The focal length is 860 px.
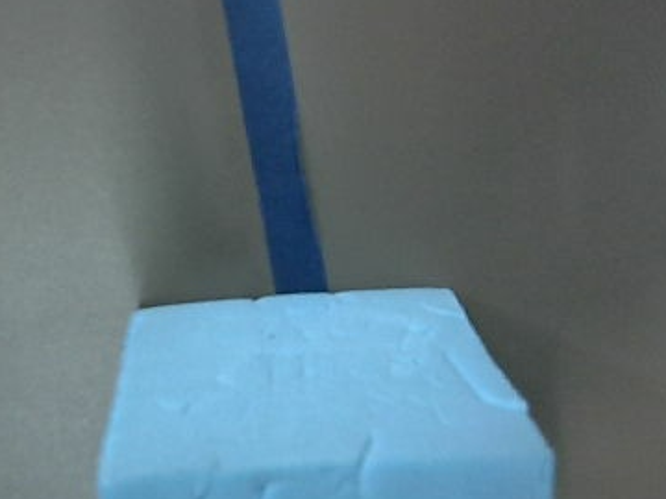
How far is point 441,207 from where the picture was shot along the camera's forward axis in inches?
6.46

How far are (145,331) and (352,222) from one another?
44 mm

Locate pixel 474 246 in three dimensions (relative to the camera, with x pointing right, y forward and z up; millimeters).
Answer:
(27, 167, 1)

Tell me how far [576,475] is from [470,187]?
0.066 m

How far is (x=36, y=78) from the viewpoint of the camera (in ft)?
0.498

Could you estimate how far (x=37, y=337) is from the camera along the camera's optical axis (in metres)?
0.166

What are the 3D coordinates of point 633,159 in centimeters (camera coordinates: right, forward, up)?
(5.5, 16.4, 1.6)

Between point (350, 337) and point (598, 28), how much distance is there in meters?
0.070

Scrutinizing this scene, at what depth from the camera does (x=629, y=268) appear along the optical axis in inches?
6.69

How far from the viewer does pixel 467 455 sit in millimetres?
108

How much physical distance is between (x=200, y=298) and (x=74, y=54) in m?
0.052

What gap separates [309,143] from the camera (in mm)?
159

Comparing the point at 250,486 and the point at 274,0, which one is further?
the point at 274,0

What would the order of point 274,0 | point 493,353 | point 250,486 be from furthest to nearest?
1. point 493,353
2. point 274,0
3. point 250,486

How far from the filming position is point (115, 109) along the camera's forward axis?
15.4 cm

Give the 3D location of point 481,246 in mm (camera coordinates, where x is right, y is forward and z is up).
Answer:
(28, 167, 1)

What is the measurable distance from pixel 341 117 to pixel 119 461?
7.7 centimetres

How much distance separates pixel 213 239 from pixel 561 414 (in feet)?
0.257

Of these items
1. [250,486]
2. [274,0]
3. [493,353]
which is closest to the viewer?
[250,486]

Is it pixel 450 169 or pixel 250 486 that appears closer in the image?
pixel 250 486

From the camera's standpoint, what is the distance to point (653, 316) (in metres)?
0.173

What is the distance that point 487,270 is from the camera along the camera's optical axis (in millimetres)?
168
